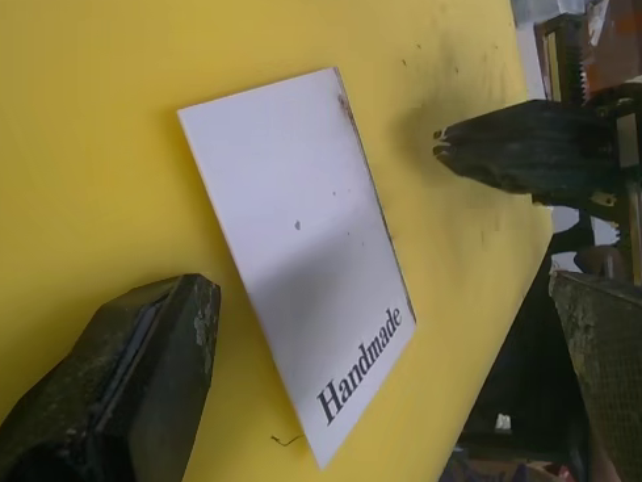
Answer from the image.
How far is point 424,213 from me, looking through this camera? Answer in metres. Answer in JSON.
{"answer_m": 0.196}

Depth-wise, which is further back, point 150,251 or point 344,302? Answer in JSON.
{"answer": "point 344,302"}

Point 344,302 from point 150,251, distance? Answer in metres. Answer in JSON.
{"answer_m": 0.057}

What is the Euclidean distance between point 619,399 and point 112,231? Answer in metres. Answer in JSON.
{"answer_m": 0.084}

